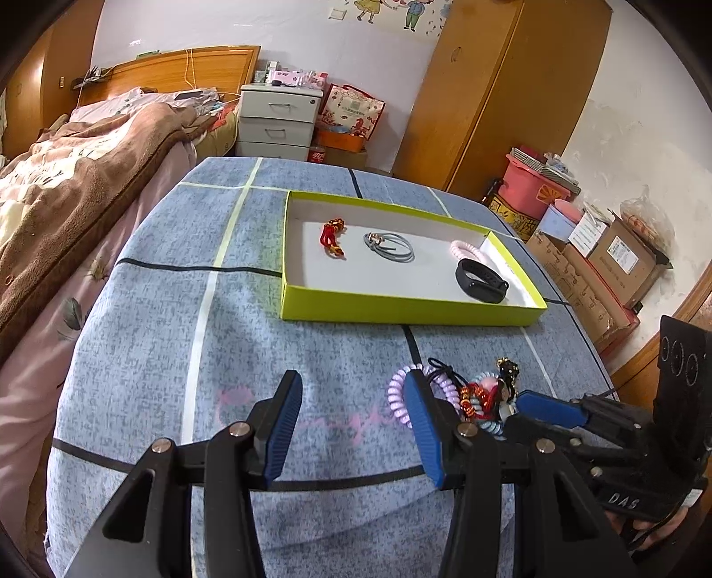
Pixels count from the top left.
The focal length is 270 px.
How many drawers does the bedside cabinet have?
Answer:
The bedside cabinet has three drawers.
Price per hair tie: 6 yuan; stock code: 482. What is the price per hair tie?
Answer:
The price per hair tie is 6 yuan.
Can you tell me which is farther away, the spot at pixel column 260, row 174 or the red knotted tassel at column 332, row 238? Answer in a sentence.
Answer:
The spot at pixel column 260, row 174 is more distant.
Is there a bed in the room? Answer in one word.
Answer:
Yes
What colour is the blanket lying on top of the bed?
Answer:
Brown and cream
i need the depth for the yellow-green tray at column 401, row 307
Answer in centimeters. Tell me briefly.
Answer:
Close to 19.9 centimeters.
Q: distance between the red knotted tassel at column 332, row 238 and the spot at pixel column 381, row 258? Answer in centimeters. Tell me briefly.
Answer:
Roughly 5.3 centimeters.
